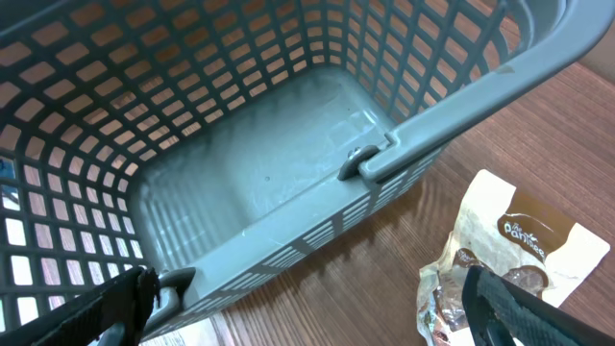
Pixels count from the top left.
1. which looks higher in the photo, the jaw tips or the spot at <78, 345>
In the photo, the jaw tips appear higher than the spot at <78, 345>.
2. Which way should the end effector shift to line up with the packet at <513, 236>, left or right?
Right!
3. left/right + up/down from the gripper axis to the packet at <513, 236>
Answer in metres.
To line the gripper up with the packet at <513, 236> in its own frame, it should move 0.221 metres to the right and 0.134 metres down.
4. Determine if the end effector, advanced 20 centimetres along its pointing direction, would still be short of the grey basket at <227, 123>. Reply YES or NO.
YES
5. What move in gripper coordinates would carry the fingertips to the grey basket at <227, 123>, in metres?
You'd move 0.116 metres to the left, 0.060 metres down and 0.363 metres forward.
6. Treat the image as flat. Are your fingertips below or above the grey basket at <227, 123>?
In the image, the fingertips are below the grey basket at <227, 123>.
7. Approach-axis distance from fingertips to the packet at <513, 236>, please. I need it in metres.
Around 0.197 metres forward.
